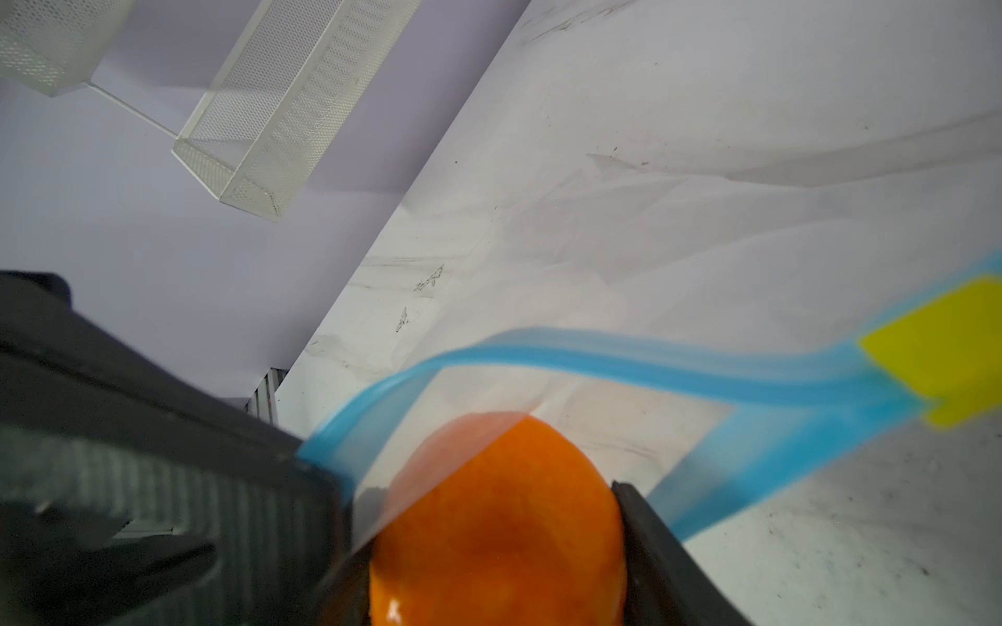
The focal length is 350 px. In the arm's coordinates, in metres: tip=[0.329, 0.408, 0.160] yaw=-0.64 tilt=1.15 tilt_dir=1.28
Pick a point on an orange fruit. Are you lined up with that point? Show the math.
Orange fruit: pixel (504, 520)
Going straight down, the gripper lands at: (491, 502)
Offset right in the image ~ 0.015 m
Offset up in the image ~ -0.005 m
Image right, in the arm's axes = (cos(yaw), sin(yaw)) = (cos(-0.64), sin(-0.64)) = (0.802, -0.597)
Image up, in the arm's axes = (-sin(yaw), cos(yaw)) = (0.597, 0.802)
Move = offset right * image right + offset up * image up = 0.015 * (0.802, -0.597) + (-0.005) * (0.597, 0.802) = (0.009, -0.013) m
Goal = tip + move = (0.329, 0.408) + (0.009, -0.013) = (0.338, 0.395) m
Distance to move = sqrt(0.009**2 + (-0.013)**2) = 0.016 m
Lined up (within 0.02 m)? 0.016 < 0.02, so yes
